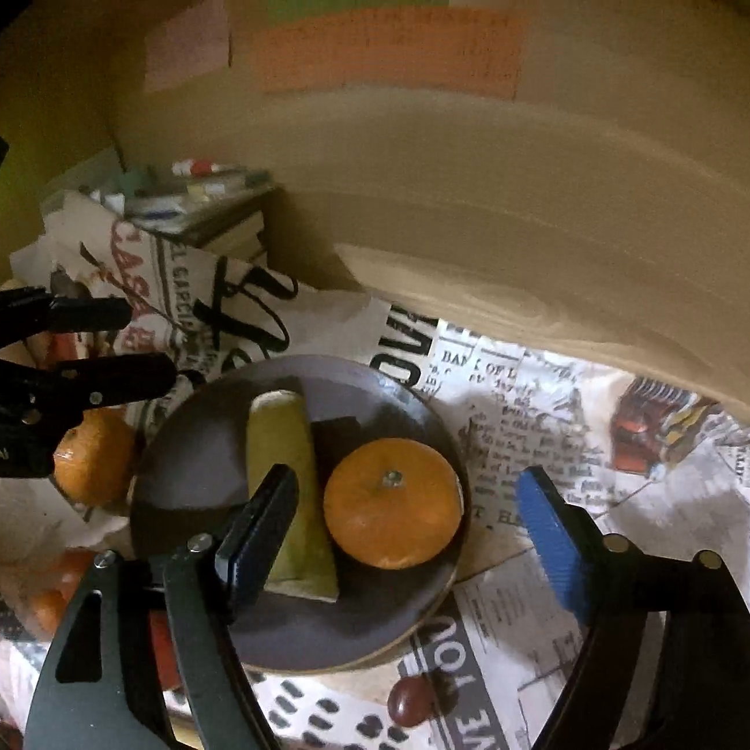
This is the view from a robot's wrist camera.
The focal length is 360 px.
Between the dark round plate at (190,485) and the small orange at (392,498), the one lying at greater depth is the dark round plate.
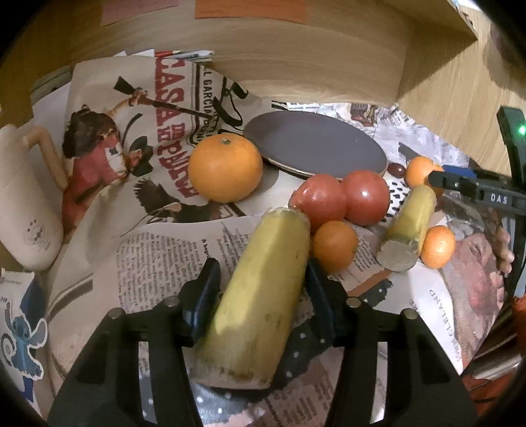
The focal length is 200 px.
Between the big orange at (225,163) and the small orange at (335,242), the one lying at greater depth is the big orange.
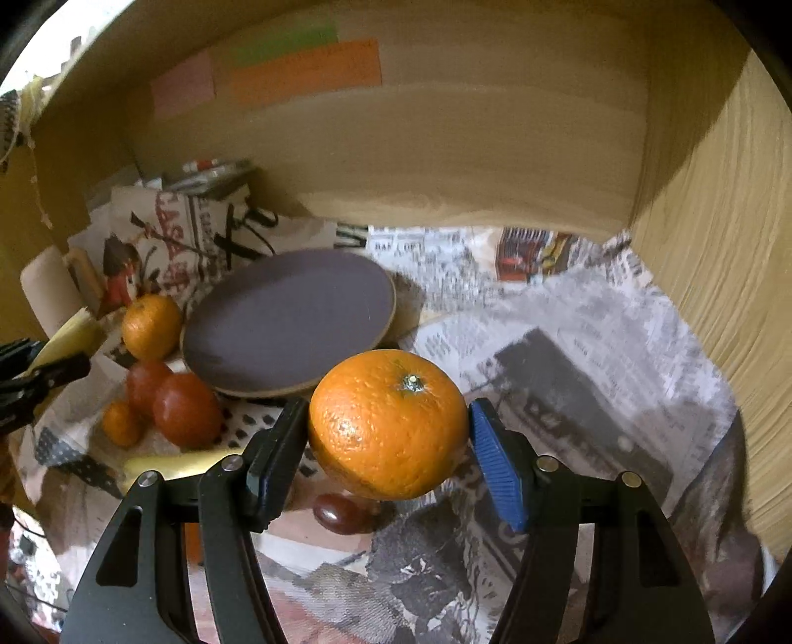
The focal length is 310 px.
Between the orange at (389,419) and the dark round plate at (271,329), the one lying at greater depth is the dark round plate.
